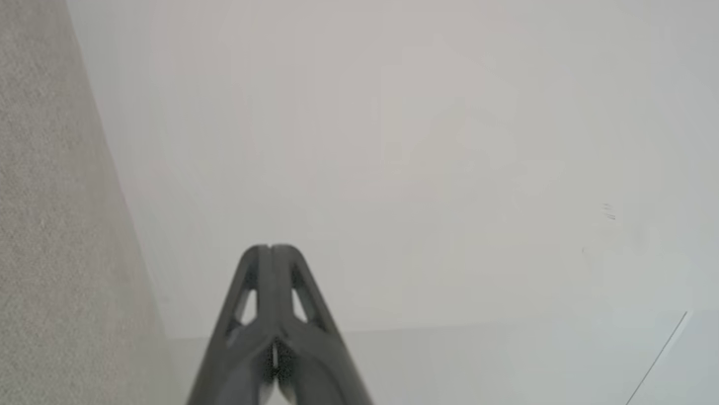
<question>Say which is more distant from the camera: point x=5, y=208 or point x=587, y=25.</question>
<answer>point x=587, y=25</answer>
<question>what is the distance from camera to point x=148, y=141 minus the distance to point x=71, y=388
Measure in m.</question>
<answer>0.318 meters</answer>
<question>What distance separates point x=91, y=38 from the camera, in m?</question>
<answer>0.507 meters</answer>
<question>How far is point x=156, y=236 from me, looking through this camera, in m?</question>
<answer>0.696 meters</answer>
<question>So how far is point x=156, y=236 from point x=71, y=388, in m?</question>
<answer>0.431 meters</answer>
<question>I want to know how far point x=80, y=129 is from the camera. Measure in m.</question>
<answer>0.327 meters</answer>
